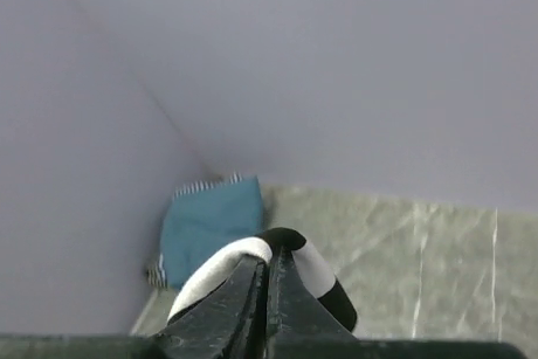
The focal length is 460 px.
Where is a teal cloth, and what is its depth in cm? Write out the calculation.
Pixel: (215, 214)
Edge pixels: (160, 253), (259, 184)
Size in pixels = sqrt((259 - 160)^2 + (253 - 184)^2) = 121 px
Real size: about 21.7 cm
Depth = focal length * real size / size in pixels = 460 * 21.7 / 121 = 82.5 cm
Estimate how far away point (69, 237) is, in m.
0.75
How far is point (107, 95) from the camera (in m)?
0.79
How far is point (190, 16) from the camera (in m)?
0.63
